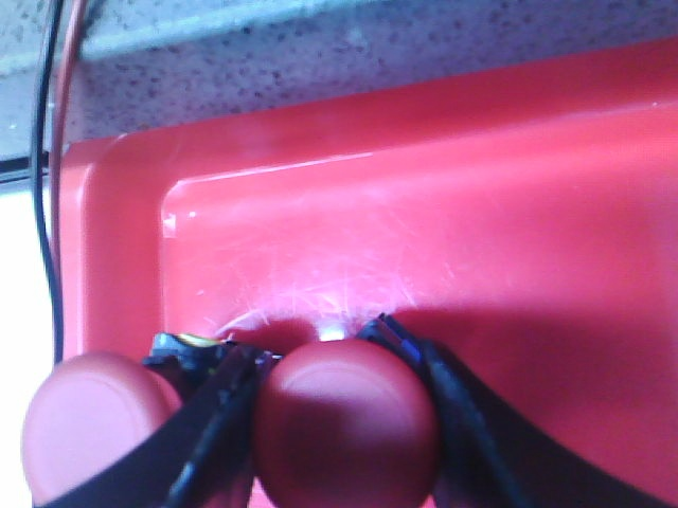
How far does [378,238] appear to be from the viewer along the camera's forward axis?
0.591 feet

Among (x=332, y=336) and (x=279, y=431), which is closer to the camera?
(x=279, y=431)

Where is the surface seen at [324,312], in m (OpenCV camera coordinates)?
(-0.004, 0.025, 0.181)

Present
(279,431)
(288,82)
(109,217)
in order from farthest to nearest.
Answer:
(109,217), (288,82), (279,431)

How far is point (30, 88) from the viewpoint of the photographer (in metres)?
0.114

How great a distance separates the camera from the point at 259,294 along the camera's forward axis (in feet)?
0.615

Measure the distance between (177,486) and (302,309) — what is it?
0.118 metres

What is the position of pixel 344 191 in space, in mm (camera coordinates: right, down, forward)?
(3, -18, 185)

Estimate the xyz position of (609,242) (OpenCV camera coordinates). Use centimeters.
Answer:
(8.5, 0.0, 16.4)

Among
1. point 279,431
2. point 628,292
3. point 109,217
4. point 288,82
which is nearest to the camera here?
point 279,431

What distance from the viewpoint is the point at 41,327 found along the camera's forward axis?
0.209 metres

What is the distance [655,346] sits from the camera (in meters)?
0.157

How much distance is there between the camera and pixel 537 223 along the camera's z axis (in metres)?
0.169

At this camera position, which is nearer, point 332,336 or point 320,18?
point 320,18

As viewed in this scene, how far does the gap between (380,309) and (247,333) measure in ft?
0.160

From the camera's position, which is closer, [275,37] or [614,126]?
[275,37]

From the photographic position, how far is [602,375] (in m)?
0.160

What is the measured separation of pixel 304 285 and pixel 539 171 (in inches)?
3.44

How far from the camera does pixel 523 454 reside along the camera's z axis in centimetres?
7.2

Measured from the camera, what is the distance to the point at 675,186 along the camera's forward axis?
0.161 m

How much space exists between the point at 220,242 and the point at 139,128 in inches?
2.49

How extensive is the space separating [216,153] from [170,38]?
3.22 inches

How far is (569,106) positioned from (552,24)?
6.4cm
